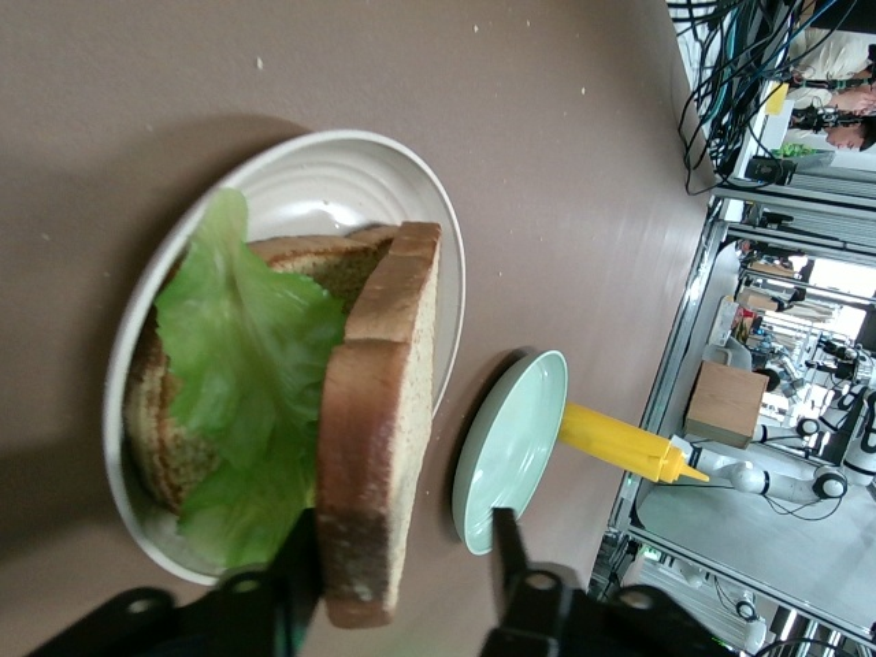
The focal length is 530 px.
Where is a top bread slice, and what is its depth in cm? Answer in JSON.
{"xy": [375, 416], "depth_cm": 12.3}
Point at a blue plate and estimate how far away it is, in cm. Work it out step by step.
Pixel: (515, 427)
Edges: (466, 546), (547, 352)
Size in pixels = √((547 − 466)² + (546 − 352)²) = 210 px
True size ≈ 18.9 cm
Depth = focal length × true size ÷ size in pixels = 530 × 18.9 ÷ 210 = 47.7 cm
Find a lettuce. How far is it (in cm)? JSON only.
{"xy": [251, 331], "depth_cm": 17.9}
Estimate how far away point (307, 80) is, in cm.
21.1
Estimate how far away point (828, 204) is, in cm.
120.6
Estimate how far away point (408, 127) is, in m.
0.271
